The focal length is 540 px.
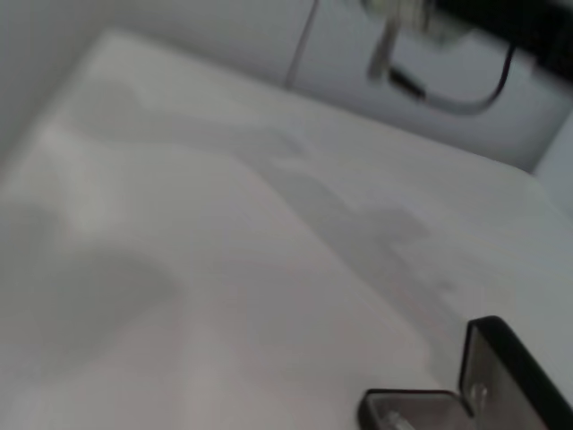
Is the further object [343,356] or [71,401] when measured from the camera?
[343,356]

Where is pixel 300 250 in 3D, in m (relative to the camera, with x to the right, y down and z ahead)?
(0.006, 0.027, 0.437)

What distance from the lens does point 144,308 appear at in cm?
32.9

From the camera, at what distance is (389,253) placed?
485 mm

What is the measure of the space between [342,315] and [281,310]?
0.048 metres

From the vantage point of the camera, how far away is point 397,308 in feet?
1.382

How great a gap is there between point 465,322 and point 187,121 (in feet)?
1.057

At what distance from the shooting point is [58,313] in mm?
304

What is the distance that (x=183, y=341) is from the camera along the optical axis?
1.048 ft

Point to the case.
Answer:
(488,375)

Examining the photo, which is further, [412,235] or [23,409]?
[412,235]

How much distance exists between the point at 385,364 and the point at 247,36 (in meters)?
0.454

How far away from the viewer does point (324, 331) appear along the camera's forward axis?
14.59 inches

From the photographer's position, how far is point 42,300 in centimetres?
30.7

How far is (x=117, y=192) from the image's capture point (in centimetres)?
41.1

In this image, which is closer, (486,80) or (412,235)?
(412,235)

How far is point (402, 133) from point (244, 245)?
1.354 ft

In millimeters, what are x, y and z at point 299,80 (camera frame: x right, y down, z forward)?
(9, -178, 707)
